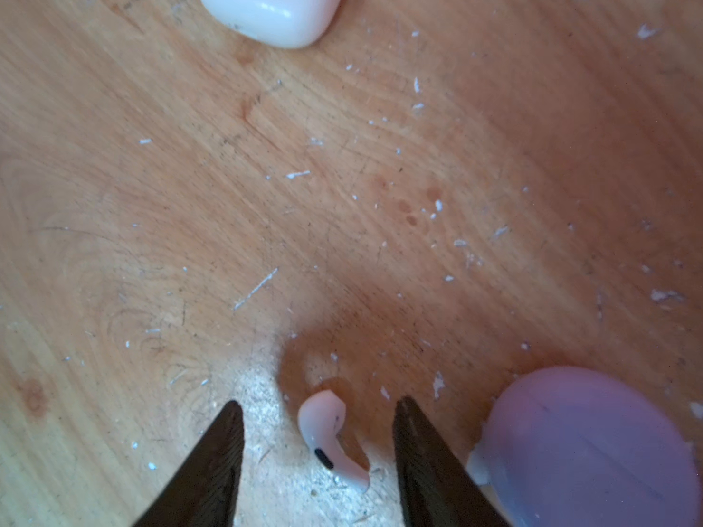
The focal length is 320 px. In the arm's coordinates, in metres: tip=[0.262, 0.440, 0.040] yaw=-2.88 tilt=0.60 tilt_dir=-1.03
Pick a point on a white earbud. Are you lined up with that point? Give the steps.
White earbud: pixel (327, 438)
Going straight down, the gripper lands at: (327, 390)
Error right in the picture ≈ 0.001 m
Error up in the picture ≈ -0.013 m
Picture right, in the arm's axes = (cos(yaw), sin(yaw)) = (cos(-2.88), sin(-2.88)) = (-0.966, -0.259)
Picture up, in the arm's axes = (-sin(yaw), cos(yaw)) = (0.259, -0.966)
Move = error right × picture right + error up × picture up = 0.001 × (-0.966, -0.259) + (-0.013) × (0.259, -0.966) = (-0.004, 0.012) m
Target = tip + move = (0.262, 0.440) + (-0.004, 0.012) = (0.258, 0.452) m
Length of the move = √((-0.004)² + 0.012²) = 0.013 m
Lined up (within 0.02 m)? 0.013 < 0.02, so yes
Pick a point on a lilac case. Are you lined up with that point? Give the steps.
Lilac case: pixel (585, 445)
Going straight down, the gripper lands at: (327, 390)
Error right in the picture ≈ 0.072 m
Error up in the picture ≈ -0.003 m
Picture right, in the arm's axes = (cos(yaw), sin(yaw)) = (cos(-2.88), sin(-2.88)) = (-0.966, -0.259)
Picture up, in the arm's axes = (-sin(yaw), cos(yaw)) = (0.259, -0.966)
Move = error right × picture right + error up × picture up = 0.072 × (-0.966, -0.259) + (-0.003) × (0.259, -0.966) = (-0.070, -0.016) m
Target = tip + move = (0.262, 0.440) + (-0.070, -0.016) = (0.192, 0.424) m
Length of the move = √((-0.070)² + (-0.016)²) = 0.072 m
Lined up (within 0.02 m)? 0.072 ≥ 0.02, so no
